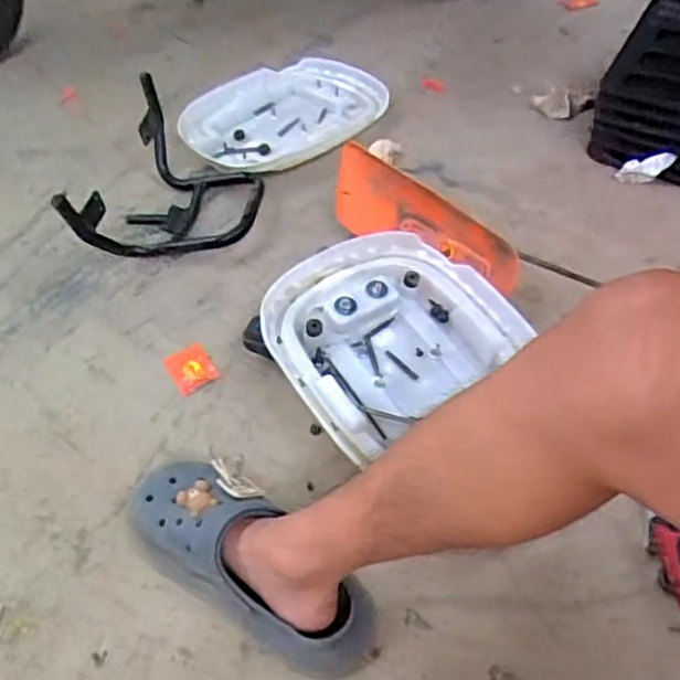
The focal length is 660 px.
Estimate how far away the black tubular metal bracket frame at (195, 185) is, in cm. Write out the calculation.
Edge pixels: (140, 80), (263, 196)
Physical size ≈ 25.0 cm
Size in the image = √((263 − 140)² + (196 − 80)²) = 169 px
Distance from the camera = focal length × physical size / size in the image = 660 × 25.0 / 169 = 97.6 cm
